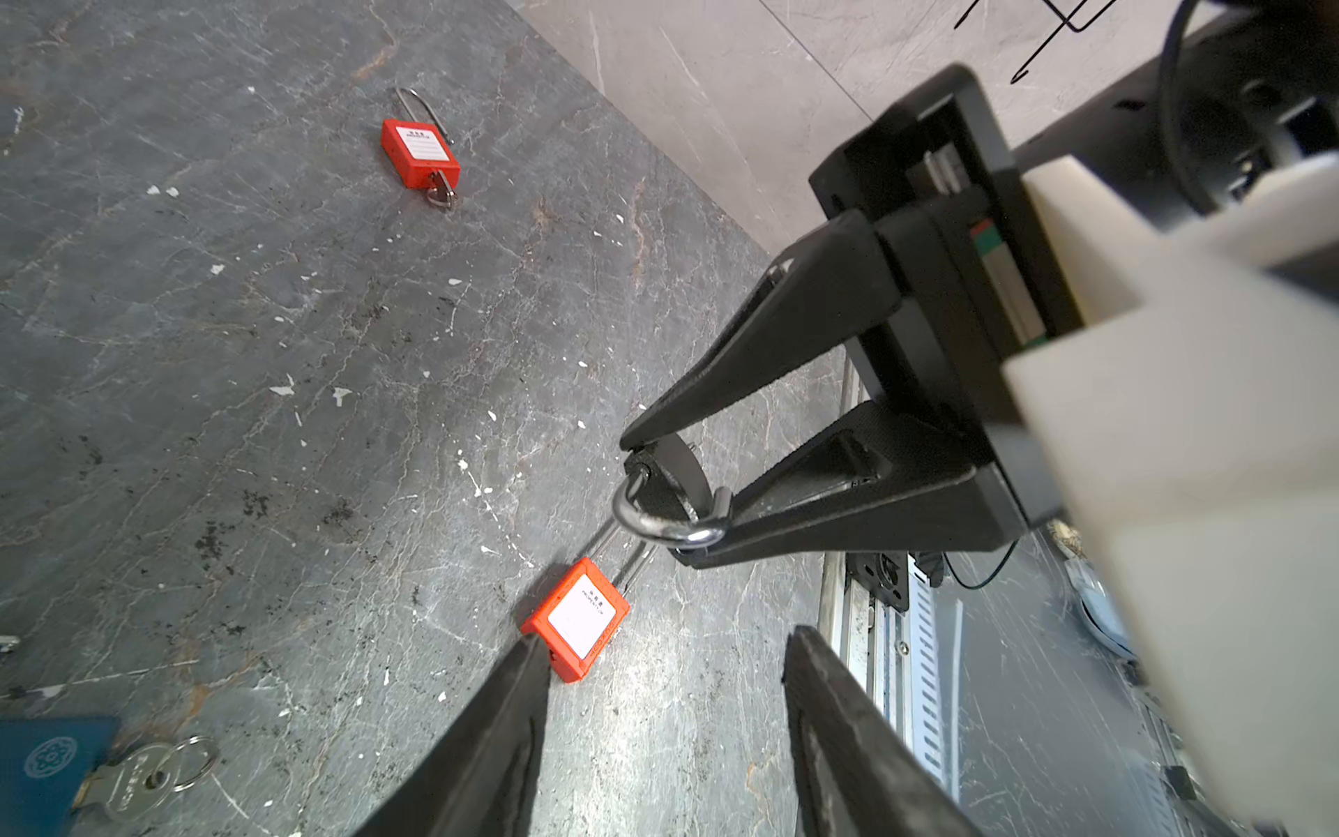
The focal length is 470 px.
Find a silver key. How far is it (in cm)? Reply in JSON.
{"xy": [138, 778], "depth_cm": 16.1}
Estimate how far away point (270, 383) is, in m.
0.241
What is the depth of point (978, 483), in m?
0.099
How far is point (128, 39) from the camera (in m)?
0.288
